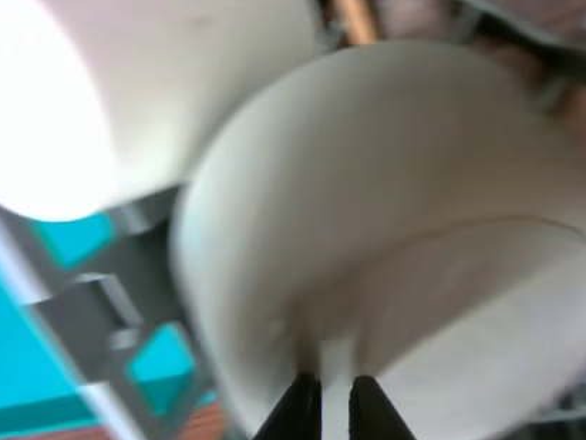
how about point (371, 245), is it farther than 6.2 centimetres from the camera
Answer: Yes.
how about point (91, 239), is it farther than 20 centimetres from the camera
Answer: Yes.
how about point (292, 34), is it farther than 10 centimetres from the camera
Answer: Yes.
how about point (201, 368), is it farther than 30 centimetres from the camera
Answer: No.
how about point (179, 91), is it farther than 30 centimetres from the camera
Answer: No.
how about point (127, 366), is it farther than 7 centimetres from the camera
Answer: Yes.
